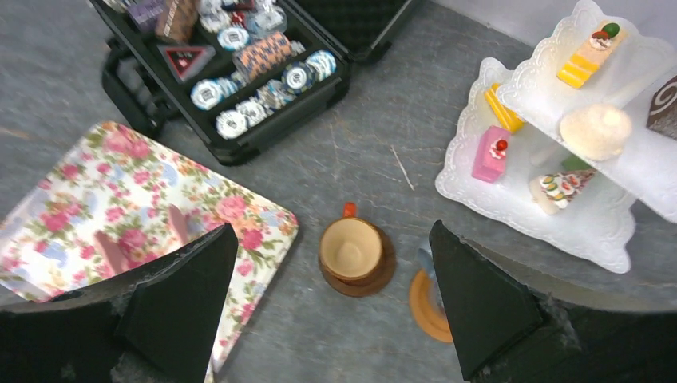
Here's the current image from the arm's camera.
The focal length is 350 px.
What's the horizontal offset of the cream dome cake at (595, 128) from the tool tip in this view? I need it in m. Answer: Should be 0.236 m to the right.
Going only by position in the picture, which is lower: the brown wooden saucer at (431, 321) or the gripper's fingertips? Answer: In the picture, the brown wooden saucer at (431, 321) appears lower than the gripper's fingertips.
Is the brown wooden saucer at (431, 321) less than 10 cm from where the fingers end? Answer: No
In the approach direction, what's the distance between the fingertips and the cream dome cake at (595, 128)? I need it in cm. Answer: 15.9 cm more.
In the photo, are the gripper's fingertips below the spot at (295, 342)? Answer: No.
